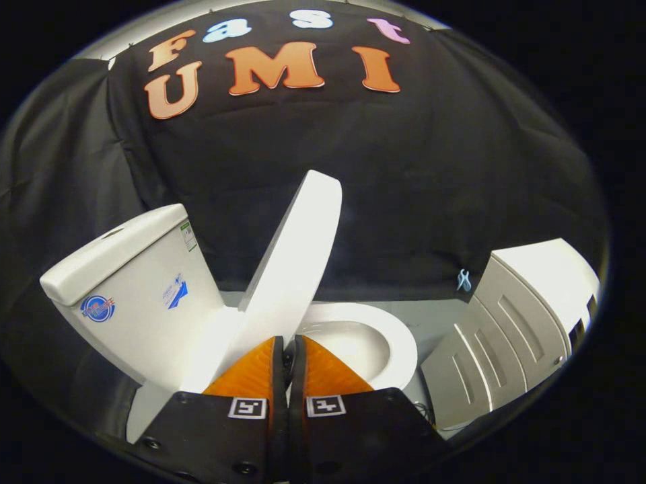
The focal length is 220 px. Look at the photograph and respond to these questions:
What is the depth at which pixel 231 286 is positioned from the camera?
52.07 inches

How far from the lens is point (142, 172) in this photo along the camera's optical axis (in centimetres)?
84.0

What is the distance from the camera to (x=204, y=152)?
838 millimetres

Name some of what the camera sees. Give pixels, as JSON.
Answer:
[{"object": "grey-white ribbed appliance", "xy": [516, 323]}, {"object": "open bowl", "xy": [387, 343]}, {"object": "white ceramic cistern", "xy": [132, 296]}]

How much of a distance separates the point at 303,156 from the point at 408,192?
498 millimetres

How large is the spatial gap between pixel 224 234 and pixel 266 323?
3.534ft

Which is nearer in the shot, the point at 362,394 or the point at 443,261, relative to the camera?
the point at 362,394

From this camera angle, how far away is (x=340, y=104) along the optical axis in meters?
0.737

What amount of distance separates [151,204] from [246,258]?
2.169 feet

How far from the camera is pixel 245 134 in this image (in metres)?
0.802

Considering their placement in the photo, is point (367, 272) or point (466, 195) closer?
point (466, 195)

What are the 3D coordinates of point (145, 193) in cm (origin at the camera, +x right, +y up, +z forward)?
(-94.1, 32.0, 87.8)

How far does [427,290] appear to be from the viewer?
3.885 feet

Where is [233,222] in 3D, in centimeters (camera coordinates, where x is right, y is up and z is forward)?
(-44.7, 11.6, 104.8)

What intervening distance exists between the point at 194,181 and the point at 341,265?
2.966 ft

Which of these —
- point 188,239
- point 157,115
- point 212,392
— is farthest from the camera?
point 157,115

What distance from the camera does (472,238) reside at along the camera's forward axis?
101.3 centimetres

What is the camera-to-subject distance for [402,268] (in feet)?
3.721
